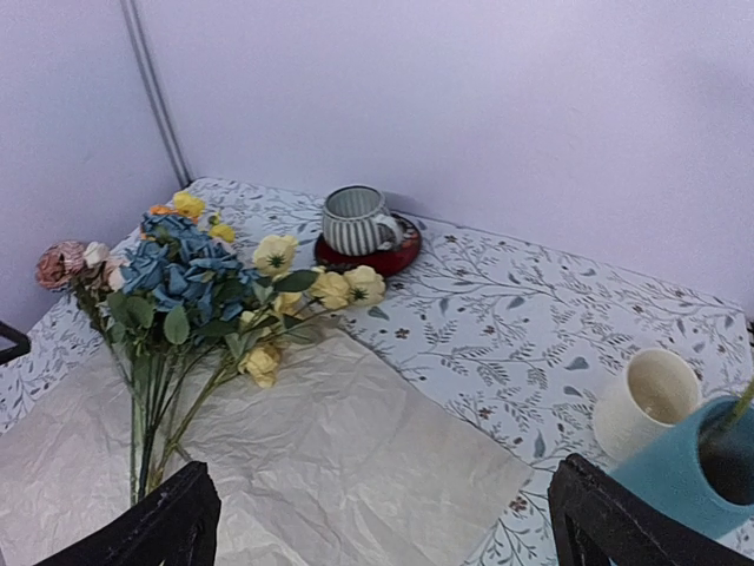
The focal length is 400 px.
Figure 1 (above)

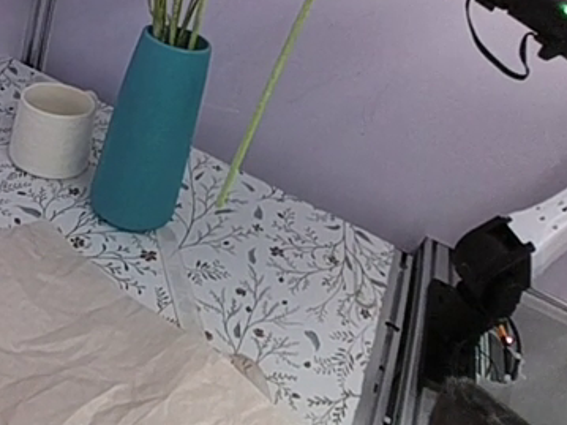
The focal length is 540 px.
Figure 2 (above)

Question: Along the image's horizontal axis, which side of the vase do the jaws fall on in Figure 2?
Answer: Right.

